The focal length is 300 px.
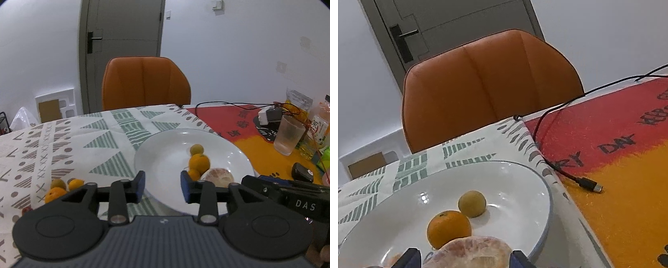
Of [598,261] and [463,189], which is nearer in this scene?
[598,261]

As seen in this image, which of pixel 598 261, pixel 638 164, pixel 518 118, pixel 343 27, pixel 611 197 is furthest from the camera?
pixel 343 27

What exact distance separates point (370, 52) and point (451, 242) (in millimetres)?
1636

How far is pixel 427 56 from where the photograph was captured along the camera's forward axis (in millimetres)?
1656

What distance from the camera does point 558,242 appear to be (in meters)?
0.217

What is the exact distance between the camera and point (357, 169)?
168.8 centimetres

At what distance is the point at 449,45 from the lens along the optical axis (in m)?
1.663

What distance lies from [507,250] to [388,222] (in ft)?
0.499

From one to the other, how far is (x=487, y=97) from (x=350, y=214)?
1.714 ft

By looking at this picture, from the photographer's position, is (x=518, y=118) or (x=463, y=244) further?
(x=518, y=118)

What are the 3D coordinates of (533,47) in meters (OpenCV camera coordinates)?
(0.090, -0.243, 0.808)

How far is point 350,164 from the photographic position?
1678mm

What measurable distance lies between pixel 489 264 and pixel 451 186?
13.3 centimetres

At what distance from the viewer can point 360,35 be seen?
1542 mm

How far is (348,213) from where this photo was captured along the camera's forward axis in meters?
0.401

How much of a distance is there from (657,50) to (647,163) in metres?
0.676

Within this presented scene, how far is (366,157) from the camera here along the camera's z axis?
169.2 cm

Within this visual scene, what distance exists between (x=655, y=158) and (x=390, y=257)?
0.304 m

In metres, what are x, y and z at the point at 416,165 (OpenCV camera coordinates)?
(-0.147, 0.052, 0.491)

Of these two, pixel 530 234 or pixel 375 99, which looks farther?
pixel 375 99

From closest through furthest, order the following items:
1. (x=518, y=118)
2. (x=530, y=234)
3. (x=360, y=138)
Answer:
1. (x=530, y=234)
2. (x=518, y=118)
3. (x=360, y=138)

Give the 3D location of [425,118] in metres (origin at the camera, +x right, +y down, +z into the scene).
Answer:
(-0.193, -0.040, 0.735)

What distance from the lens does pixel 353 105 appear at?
5.377ft
